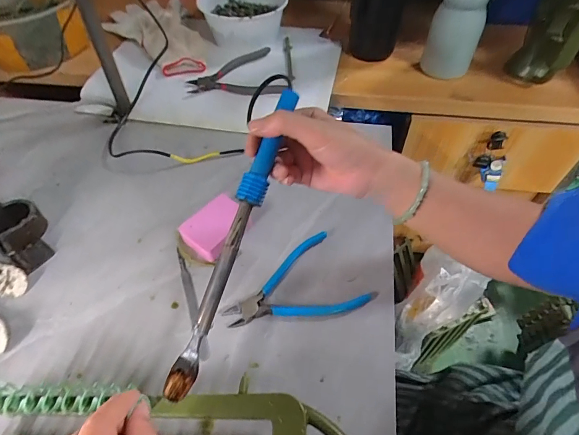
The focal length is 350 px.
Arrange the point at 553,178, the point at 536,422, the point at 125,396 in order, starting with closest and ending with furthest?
the point at 125,396 < the point at 536,422 < the point at 553,178

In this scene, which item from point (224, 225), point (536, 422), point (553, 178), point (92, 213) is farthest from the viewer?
point (553, 178)

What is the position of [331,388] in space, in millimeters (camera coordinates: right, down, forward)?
(40, 161, 333)

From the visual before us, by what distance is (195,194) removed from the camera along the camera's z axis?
0.491m

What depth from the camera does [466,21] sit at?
542 millimetres

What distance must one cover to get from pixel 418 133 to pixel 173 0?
0.617m

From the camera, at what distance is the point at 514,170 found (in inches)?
24.49

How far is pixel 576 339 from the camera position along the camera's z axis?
25.0 centimetres

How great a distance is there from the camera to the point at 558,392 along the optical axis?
247 millimetres

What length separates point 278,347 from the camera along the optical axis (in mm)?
355

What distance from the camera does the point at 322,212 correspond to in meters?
0.448

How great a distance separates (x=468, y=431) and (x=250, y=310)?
0.281 meters

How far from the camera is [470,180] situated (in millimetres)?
679

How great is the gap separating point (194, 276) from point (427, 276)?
61.5 centimetres

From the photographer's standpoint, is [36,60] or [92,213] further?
[36,60]

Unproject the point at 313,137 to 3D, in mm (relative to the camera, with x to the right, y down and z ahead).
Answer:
(21, -70, 307)

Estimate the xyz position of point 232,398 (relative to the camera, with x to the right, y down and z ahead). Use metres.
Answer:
(-0.046, 0.148, 0.288)

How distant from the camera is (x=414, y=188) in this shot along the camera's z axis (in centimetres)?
34.8

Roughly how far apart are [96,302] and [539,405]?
43.4 centimetres

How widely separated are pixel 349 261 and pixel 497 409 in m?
0.226

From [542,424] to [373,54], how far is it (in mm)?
859

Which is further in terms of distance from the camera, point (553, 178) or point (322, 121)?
point (553, 178)
